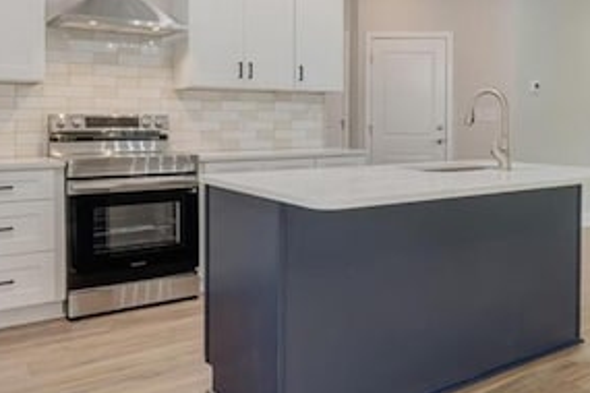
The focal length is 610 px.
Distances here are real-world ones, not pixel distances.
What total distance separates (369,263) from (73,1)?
9.86ft

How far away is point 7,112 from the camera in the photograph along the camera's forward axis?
13.6ft

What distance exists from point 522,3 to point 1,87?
4.57 meters

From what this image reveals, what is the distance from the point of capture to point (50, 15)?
13.7 feet

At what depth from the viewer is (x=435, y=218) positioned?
2616 mm

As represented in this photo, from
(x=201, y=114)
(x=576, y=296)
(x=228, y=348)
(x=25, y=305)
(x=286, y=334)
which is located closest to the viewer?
(x=286, y=334)

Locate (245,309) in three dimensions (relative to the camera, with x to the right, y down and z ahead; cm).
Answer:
(-18, 43, 255)

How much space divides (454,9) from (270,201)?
4469 mm

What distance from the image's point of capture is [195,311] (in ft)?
13.5

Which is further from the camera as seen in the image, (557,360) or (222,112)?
(222,112)

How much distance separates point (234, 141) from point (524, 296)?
2737 mm

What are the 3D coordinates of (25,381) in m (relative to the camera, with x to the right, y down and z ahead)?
(-1.22, 0.83, 3.18)

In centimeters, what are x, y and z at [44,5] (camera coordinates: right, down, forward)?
(-158, -124, 400)

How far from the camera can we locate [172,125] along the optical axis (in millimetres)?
4720

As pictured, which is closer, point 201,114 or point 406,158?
point 201,114

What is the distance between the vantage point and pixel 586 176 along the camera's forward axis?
9.26 ft

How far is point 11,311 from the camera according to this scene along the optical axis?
3.95 meters

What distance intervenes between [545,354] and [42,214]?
293 centimetres

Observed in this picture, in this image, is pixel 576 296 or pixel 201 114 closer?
pixel 576 296

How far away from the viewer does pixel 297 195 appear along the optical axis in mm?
2108

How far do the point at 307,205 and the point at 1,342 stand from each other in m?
2.45

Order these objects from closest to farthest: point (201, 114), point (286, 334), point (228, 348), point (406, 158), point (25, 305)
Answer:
point (286, 334), point (228, 348), point (25, 305), point (201, 114), point (406, 158)

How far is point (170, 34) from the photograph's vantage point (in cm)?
450
